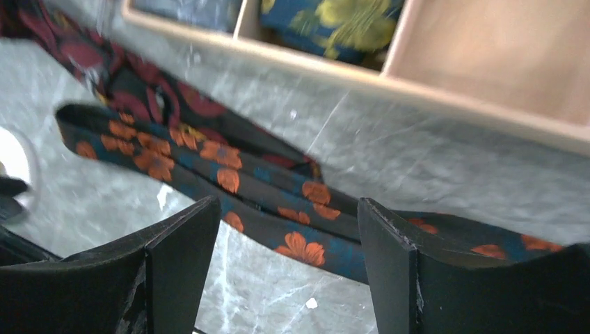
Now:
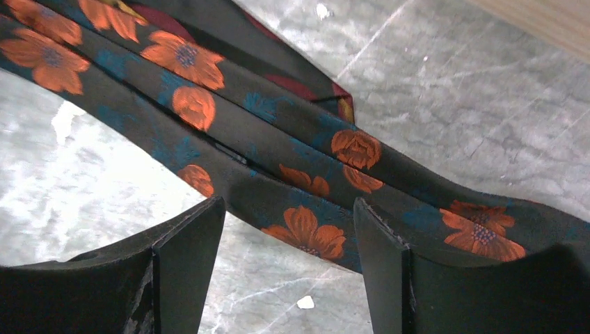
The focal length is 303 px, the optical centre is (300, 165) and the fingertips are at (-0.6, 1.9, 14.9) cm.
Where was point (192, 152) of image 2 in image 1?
[229, 205]
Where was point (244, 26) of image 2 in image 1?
[252, 130]
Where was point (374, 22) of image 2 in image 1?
[324, 116]
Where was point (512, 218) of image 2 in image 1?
[432, 226]
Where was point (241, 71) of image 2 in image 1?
[250, 157]
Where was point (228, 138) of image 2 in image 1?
[248, 195]
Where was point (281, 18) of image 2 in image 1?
[271, 122]
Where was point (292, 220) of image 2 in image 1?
[290, 241]
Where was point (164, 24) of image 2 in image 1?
[211, 136]
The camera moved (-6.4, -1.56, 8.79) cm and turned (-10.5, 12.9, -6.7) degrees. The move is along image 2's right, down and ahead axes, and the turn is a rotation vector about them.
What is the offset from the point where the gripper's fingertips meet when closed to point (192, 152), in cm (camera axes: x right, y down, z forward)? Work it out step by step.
Same point in image 1: (229, 205)
Lens distortion: small
Corrected for the turn = (229, 205) rotated by (10.5, -12.9, 6.7) degrees = (151, 137)
Parallax in x = 151 - 192 = -41 px
Pixels from centre = 151 - 300 = -149 px
Depth = (focal length * move right - pixels from centre * move ahead) / parallax = (303 * (-6.4) - (-149) * 8.79) / (-41) = (-1939.2 - (-1309.71)) / (-41) = -629.49 / (-41) = 15.4 cm
Right of the camera = (x - centre x) * depth / focal length = (192 - 300) * 15.4 / 303 = -5.5 cm
Down from the camera = (y - centre y) * depth / focal length = (152 - 165) * 15.4 / 303 = -0.7 cm
Offset = (right, down, depth) - fingertips = (-5.5, -0.7, 15.4) - (-0.6, 1.9, 14.9) = (-4.9, -2.6, 0.5) cm
Would closing now pinch that exact spot? no
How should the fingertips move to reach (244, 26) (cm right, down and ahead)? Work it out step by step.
Same point in image 1: (252, 130)
Lens distortion: small
Corrected for the turn = (252, 130) rotated by (10.5, -12.9, 6.7) degrees = (183, 57)
Parallax in x = 183 - 244 = -61 px
Pixels from centre = 183 - 300 = -117 px
Depth = (focal length * move right - pixels from centre * move ahead) / parallax = (303 * (-6.4) - (-117) * 8.79) / (-61) = (-1939.2 - (-1028.43)) / (-61) = -910.77 / (-61) = 14.9 cm
Right of the camera = (x - centre x) * depth / focal length = (244 - 300) * 14.9 / 303 = -2.8 cm
Down from the camera = (y - centre y) * depth / focal length = (26 - 165) * 14.9 / 303 = -6.8 cm
Offset = (right, down, depth) - fingertips = (-2.8, -6.8, 14.9) - (-0.6, 1.9, 14.9) = (-2.2, -8.7, 0.0) cm
Would closing now pinch that exact spot? no
